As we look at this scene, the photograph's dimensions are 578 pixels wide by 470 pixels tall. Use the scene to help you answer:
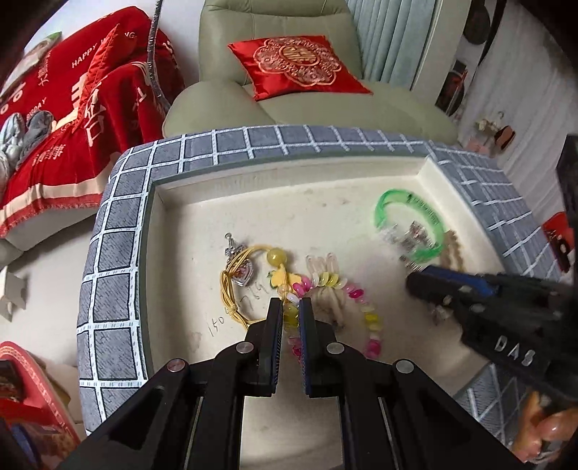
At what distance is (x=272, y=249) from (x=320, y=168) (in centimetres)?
9.1

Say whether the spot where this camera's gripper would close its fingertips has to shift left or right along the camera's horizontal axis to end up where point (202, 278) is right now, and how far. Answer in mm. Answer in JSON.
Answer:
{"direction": "left", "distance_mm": 61}

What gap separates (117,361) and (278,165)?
196 mm

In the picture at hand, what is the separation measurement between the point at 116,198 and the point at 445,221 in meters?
0.35

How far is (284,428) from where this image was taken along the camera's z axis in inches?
3.91

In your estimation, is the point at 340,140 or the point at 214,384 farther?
the point at 340,140

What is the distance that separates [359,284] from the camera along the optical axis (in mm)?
153

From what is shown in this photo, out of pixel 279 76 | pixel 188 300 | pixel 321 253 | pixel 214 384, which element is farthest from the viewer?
pixel 279 76

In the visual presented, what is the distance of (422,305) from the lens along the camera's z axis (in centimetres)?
14.8

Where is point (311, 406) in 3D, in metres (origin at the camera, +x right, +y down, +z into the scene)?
(0.012, 0.094, 0.108)

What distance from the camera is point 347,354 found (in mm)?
74

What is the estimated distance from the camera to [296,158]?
0.584 ft

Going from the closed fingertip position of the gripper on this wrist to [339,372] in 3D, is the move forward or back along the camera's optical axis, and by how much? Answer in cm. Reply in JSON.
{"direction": "back", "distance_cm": 6.1}

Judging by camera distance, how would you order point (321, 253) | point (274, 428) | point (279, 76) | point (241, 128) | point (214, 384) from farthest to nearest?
1. point (279, 76)
2. point (241, 128)
3. point (321, 253)
4. point (274, 428)
5. point (214, 384)

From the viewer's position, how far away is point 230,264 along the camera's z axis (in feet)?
0.46

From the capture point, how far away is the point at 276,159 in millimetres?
174

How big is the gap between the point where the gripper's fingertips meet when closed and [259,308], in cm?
2.2

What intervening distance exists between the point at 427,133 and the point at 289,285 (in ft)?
2.34

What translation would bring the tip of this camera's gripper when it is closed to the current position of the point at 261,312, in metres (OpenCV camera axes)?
(-0.019, 0.006, 0.006)

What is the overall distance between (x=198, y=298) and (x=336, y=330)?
0.09 metres

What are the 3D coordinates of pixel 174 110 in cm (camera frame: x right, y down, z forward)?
(-28.5, -33.4, 41.2)

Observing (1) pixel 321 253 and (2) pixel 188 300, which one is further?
(1) pixel 321 253

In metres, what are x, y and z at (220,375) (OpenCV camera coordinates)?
(-0.023, 0.042, 0.061)

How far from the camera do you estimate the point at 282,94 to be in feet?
1.84

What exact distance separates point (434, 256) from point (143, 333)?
217 millimetres

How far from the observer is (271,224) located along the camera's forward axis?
173 mm

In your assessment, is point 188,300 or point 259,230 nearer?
point 188,300
